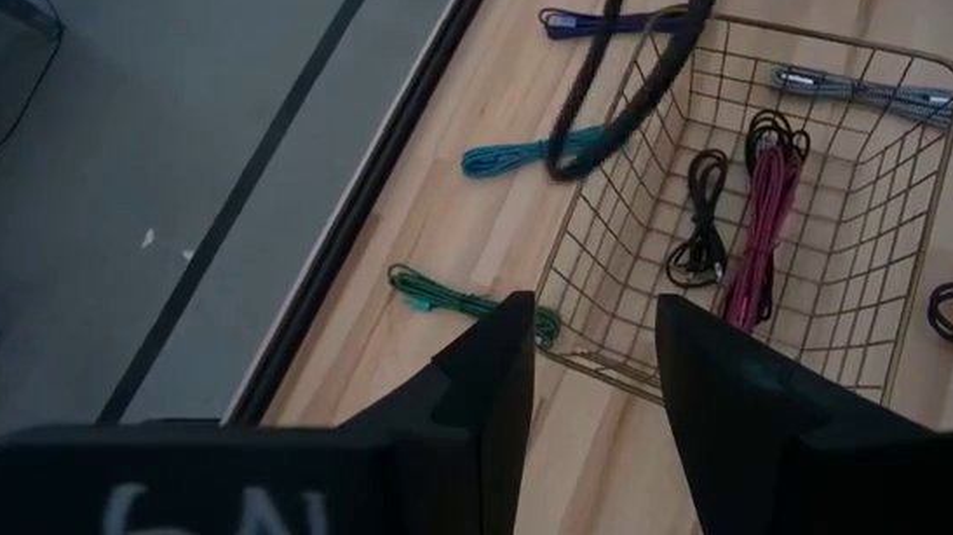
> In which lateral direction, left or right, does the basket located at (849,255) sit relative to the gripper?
right
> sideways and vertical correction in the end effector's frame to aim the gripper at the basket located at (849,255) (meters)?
right by 0.235 and down by 0.126
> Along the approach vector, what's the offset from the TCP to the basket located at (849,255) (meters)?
0.334
